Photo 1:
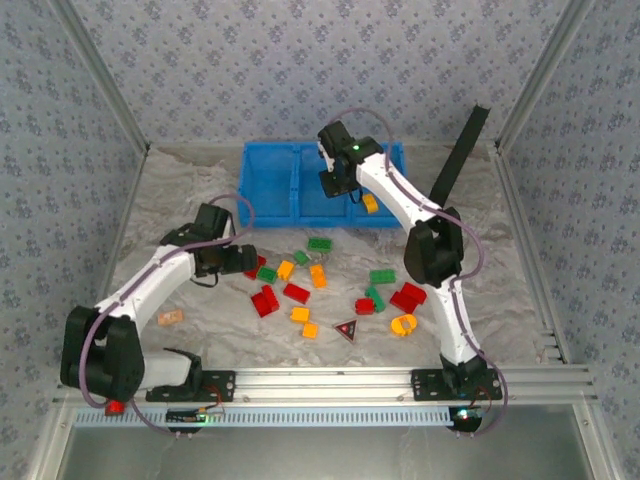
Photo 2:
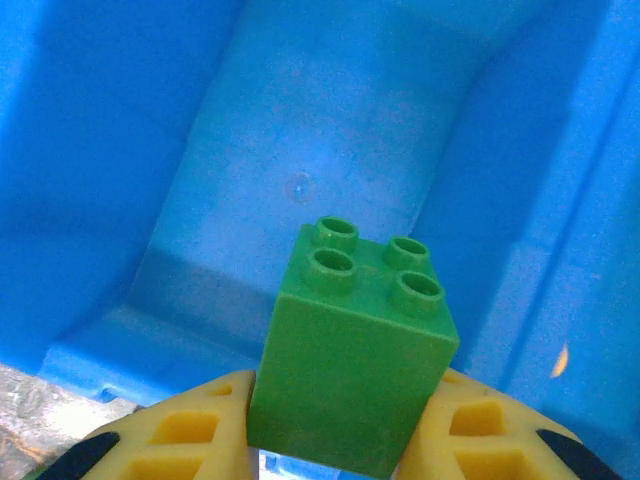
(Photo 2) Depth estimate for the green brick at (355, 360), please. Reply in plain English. I'd estimate 65 mm.
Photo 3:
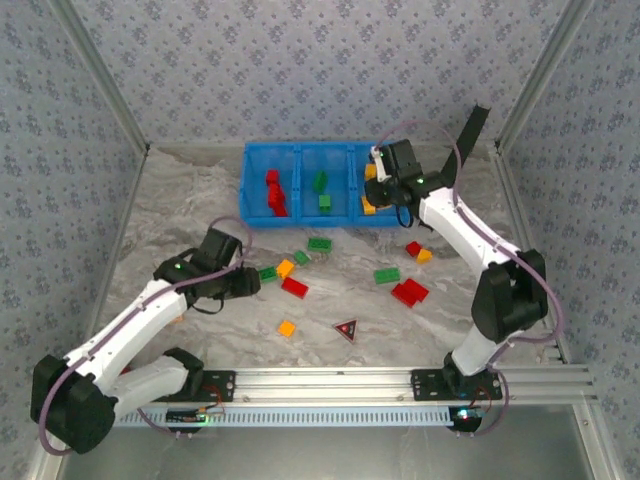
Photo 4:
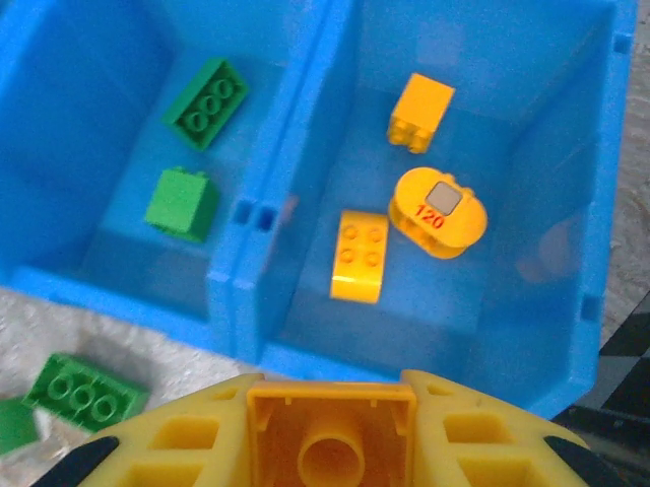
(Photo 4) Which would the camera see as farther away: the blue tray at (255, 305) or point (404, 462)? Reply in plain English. The blue tray at (255, 305), it's more distant.
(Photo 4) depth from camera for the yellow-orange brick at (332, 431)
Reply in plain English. The camera is 72 mm from the yellow-orange brick at (332, 431).
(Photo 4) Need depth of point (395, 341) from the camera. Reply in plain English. About 265 mm.
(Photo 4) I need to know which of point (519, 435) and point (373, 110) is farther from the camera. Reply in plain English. Point (373, 110) is further.
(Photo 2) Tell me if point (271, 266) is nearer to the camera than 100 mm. No
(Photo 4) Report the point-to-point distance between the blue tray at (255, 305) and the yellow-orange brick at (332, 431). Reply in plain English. Just about 109 mm.
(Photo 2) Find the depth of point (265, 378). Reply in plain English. Depth: 68 mm.
